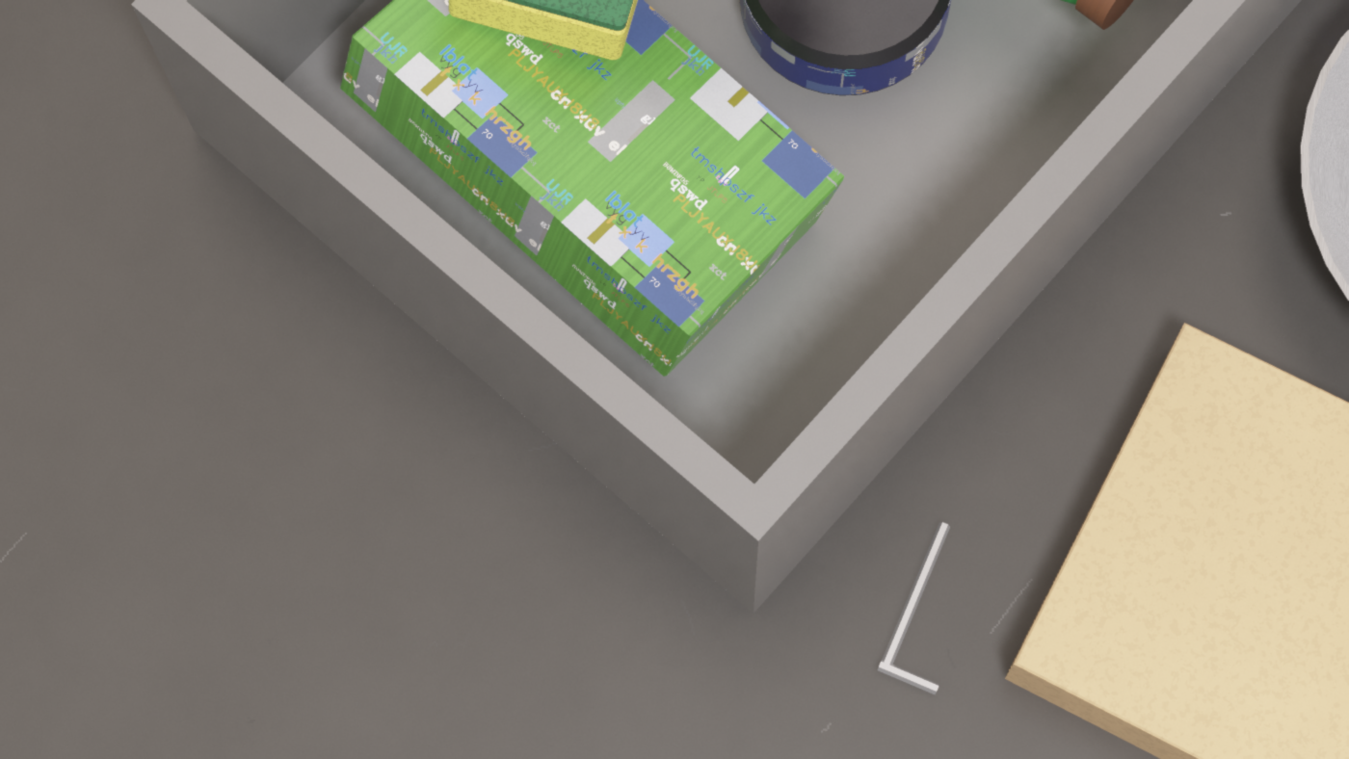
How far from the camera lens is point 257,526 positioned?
3.372ft

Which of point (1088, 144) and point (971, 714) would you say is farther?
point (971, 714)

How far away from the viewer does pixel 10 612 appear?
3.344 feet

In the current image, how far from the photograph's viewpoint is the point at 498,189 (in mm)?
999

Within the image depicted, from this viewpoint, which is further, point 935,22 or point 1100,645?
point 935,22

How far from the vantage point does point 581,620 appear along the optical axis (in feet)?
3.331

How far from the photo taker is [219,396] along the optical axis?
3.422 ft

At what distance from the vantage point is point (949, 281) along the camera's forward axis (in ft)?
3.038

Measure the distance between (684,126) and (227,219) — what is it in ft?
0.632

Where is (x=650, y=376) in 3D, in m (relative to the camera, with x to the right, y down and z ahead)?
(-0.009, -0.001, 1.040)

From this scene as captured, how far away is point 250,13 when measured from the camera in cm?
101.0

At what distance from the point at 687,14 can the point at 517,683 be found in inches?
11.08

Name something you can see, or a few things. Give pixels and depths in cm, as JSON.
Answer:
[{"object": "box", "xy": [600, 162], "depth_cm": 99.7}]

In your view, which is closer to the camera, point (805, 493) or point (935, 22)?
point (805, 493)

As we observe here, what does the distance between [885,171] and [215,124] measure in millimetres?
264

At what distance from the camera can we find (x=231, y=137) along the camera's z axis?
102.5 cm

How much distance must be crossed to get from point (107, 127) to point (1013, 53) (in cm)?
36.7

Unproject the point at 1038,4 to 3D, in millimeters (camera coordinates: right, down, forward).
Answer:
(148, -153, 1083)
